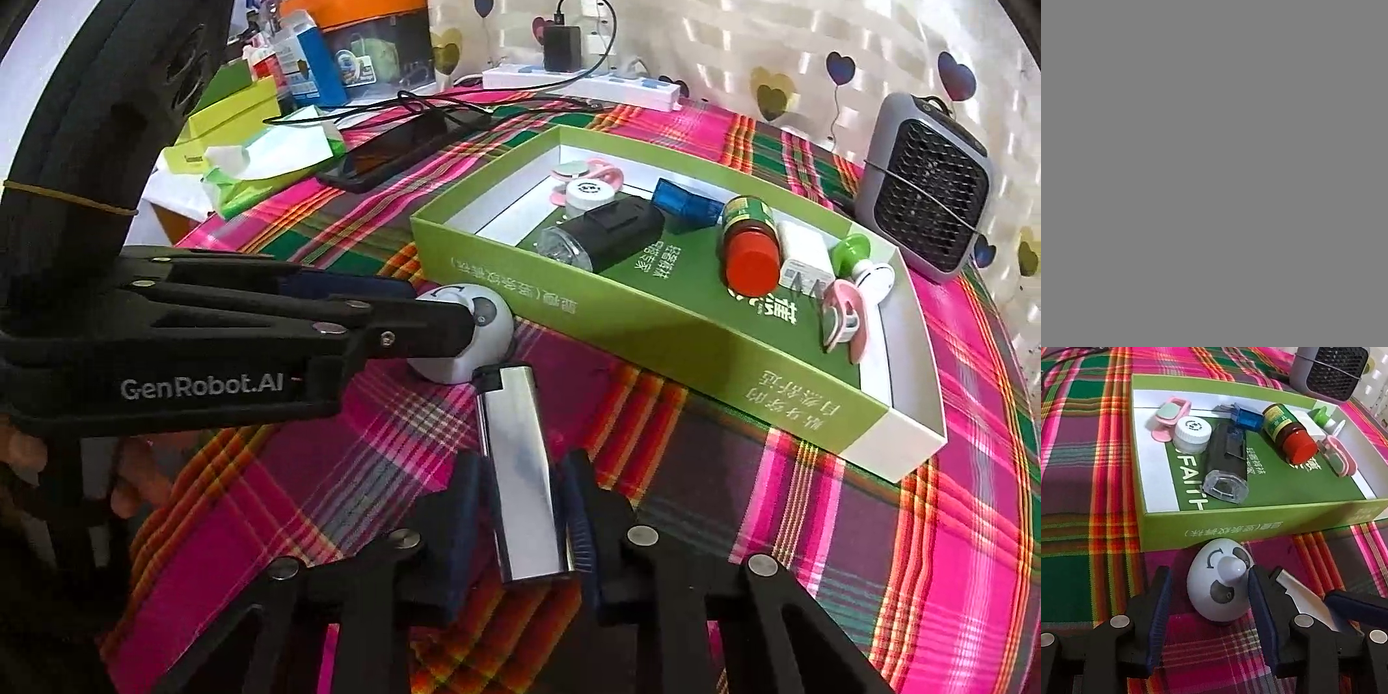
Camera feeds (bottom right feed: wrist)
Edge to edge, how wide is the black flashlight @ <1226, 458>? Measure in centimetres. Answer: 2.7 centimeters
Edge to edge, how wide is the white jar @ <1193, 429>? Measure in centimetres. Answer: 2.7 centimeters
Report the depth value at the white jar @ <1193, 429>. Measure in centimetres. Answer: 17.9 centimeters
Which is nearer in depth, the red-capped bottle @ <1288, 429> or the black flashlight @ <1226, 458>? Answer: The black flashlight
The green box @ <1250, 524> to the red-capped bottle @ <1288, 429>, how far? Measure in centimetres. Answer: 11.1 centimeters
